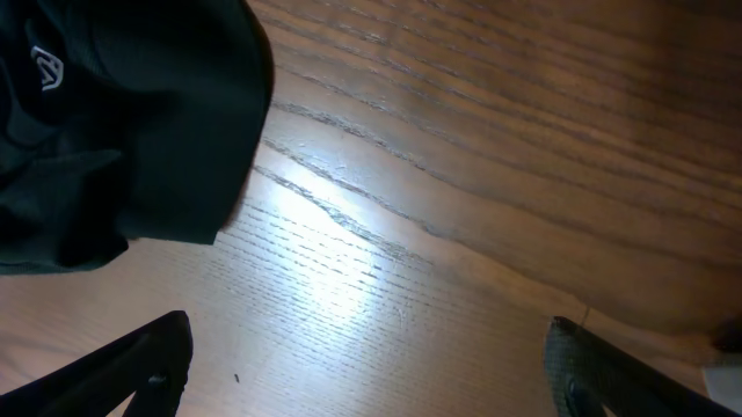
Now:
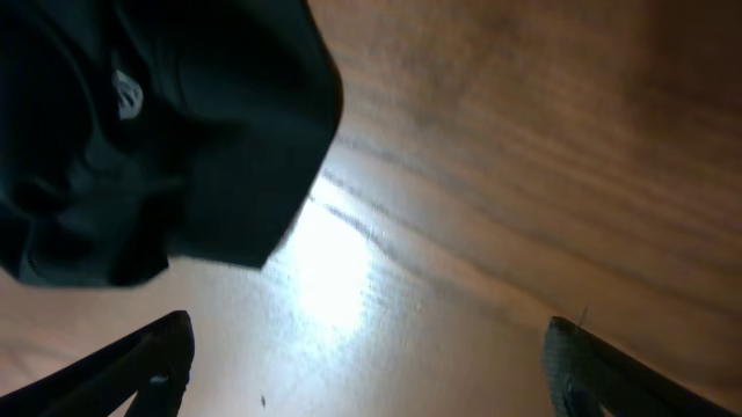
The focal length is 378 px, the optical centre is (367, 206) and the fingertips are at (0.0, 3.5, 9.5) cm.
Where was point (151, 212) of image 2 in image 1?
[94, 190]
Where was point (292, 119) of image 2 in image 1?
[223, 86]
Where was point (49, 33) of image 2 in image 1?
out of view
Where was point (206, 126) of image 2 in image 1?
[139, 98]
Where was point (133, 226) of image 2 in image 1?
[80, 206]
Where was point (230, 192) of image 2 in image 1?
[174, 167]
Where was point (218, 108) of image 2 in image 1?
[144, 79]
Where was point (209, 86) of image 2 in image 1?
[130, 55]
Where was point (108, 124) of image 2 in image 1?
[27, 97]
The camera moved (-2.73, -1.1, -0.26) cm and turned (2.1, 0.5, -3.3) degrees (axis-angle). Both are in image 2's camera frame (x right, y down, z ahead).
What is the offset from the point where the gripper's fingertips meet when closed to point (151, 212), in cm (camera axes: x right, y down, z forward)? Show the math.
Same point in image 1: (94, 190)
Lens distortion: small
Without the rotation = (94, 190) rotated by (-2.1, -0.5, 3.3) degrees = (90, 188)
Parallax in x = 90 - 151 = -61 px
Pixels from centre = 90 - 367 = -277 px
Depth = (focal length * move right - pixels from centre * move ahead) / parallax = (378 * (-2.73) - (-277) * (-0.26)) / (-61) = (-1031.94 - 72.02) / (-61) = -1103.96 / (-61) = 18.1 cm
Right of the camera = (x - centre x) * depth / focal length = (151 - 367) * 18.1 / 378 = -10.3 cm
Down from the camera = (y - centre y) * depth / focal length = (212 - 206) * 18.1 / 378 = 0.3 cm
Offset = (right, down, depth) - fingertips = (-10.3, 0.3, 18.1) - (0.0, 3.5, 9.5) = (-10.3, -3.2, 8.6) cm
Between the fingers? no
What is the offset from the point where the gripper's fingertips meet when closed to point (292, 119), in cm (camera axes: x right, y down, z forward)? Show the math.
Same point in image 1: (223, 86)
Lens distortion: small
Without the rotation = (223, 86) rotated by (-2.1, -0.5, 3.3) degrees = (228, 93)
Parallax in x = 228 - 292 = -64 px
Pixels from centre = 228 - 367 = -139 px
Depth = (focal length * move right - pixels from centre * move ahead) / parallax = (378 * (-2.73) - (-139) * (-0.26)) / (-64) = (-1031.94 - 36.14) / (-64) = -1068.08 / (-64) = 16.7 cm
Right of the camera = (x - centre x) * depth / focal length = (292 - 367) * 16.7 / 378 = -3.3 cm
Down from the camera = (y - centre y) * depth / focal length = (119 - 206) * 16.7 / 378 = -3.8 cm
Offset = (right, down, depth) - fingertips = (-3.3, -3.8, 16.7) - (0.0, 3.5, 9.5) = (-3.3, -7.3, 7.2) cm
Between the fingers? no
